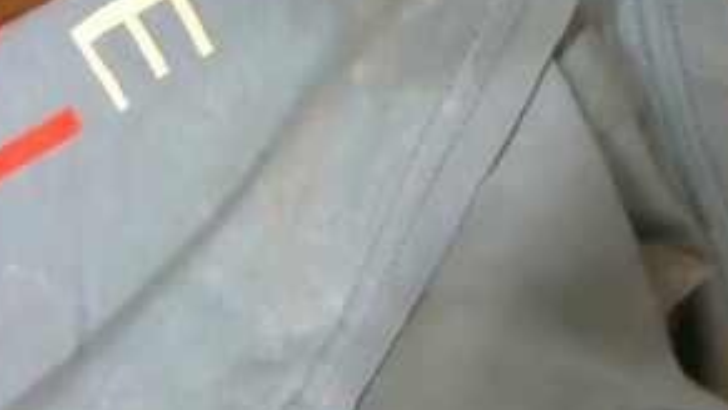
Estimate the distance from the camera to the spot at (564, 6). 185mm, roughly.
Next: the spot at (626, 363) or the spot at (33, 26), which is closer to the camera? The closer one is the spot at (626, 363).
What's the distance from my viewpoint to the spot at (301, 121)? It's about 208mm away.
Which is closest to the camera between the spot at (386, 116) and the spot at (153, 151)? That's the spot at (386, 116).
What is the distance between the spot at (564, 6) and the spot at (386, 116), measured point to point? Around 49mm.
